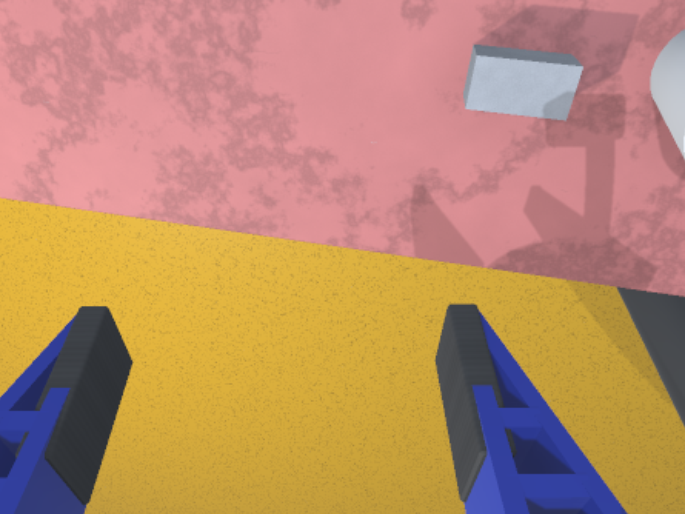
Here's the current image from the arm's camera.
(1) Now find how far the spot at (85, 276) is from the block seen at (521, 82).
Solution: 1.29m
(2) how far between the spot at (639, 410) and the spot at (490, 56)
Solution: 1.30m
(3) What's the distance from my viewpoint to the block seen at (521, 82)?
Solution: 0.31m
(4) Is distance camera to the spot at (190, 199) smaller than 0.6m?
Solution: Yep
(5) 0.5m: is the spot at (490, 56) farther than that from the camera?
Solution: Nope
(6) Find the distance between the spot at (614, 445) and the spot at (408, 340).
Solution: 0.62m
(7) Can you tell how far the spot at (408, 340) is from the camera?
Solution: 1.30m
